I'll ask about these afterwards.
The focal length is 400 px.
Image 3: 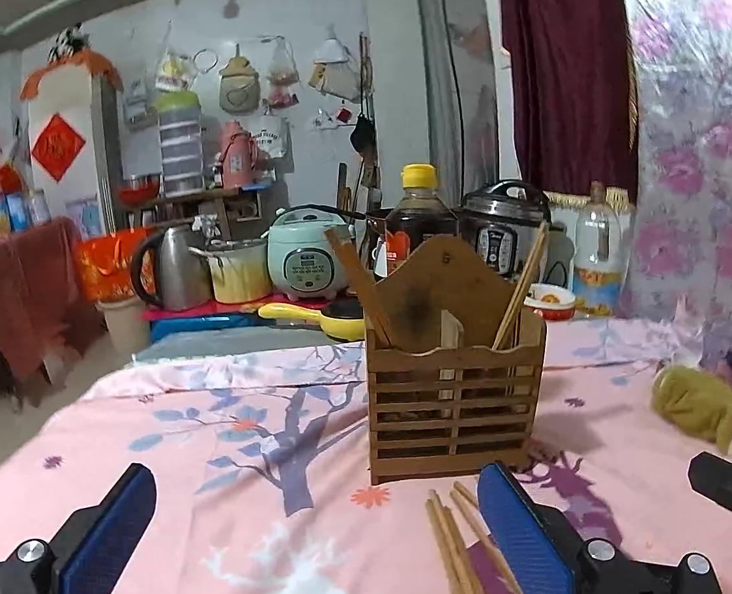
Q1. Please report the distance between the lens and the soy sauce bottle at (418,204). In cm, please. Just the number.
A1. 38.9

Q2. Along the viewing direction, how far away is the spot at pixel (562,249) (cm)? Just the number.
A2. 99.7

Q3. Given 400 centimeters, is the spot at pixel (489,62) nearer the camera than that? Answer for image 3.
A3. yes

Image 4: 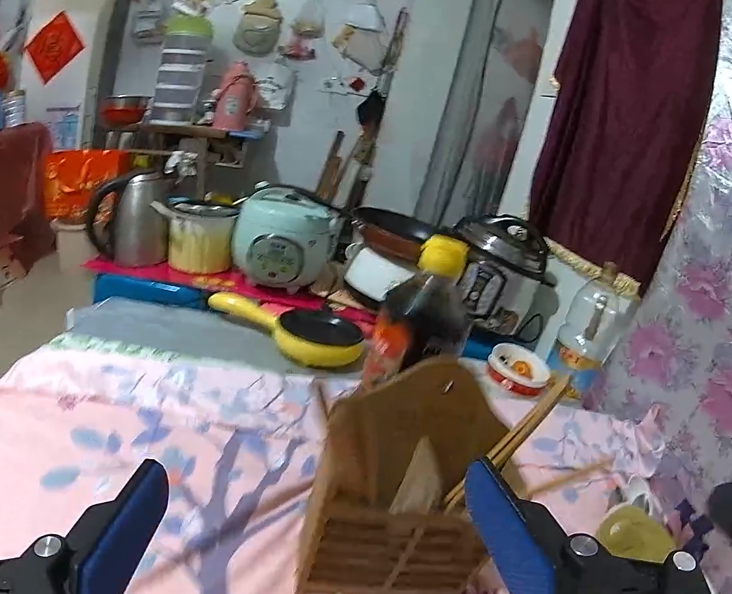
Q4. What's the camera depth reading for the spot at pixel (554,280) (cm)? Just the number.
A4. 98.2

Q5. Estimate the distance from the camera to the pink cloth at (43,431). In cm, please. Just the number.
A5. 30.5

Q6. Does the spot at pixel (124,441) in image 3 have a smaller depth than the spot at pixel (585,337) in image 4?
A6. yes

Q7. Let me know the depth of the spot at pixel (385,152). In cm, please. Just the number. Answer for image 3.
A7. 223.9

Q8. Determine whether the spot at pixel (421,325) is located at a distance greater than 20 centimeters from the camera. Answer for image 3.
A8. yes

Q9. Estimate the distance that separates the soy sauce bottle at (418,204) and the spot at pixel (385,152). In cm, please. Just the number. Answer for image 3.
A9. 200.1

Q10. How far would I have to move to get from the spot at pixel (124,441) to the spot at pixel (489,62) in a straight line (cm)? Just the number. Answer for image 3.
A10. 266.0

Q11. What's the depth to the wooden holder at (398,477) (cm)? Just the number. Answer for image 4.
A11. 28.6

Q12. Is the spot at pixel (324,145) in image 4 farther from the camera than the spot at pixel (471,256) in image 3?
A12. yes

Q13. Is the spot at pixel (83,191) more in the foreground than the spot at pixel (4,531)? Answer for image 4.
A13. no

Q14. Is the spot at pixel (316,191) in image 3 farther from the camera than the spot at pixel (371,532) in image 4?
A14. yes

